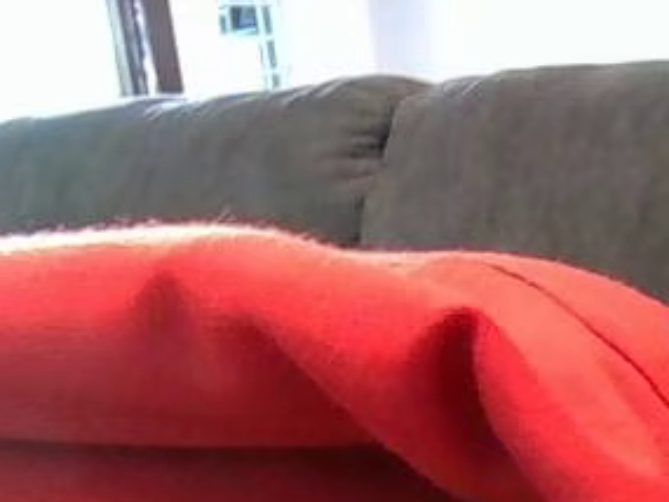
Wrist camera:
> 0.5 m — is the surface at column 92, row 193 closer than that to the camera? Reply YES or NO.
NO
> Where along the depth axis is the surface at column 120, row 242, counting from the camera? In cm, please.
roughly 7.7 cm
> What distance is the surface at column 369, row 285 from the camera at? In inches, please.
roughly 2.5 in
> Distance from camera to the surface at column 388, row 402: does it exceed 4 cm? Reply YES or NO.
YES
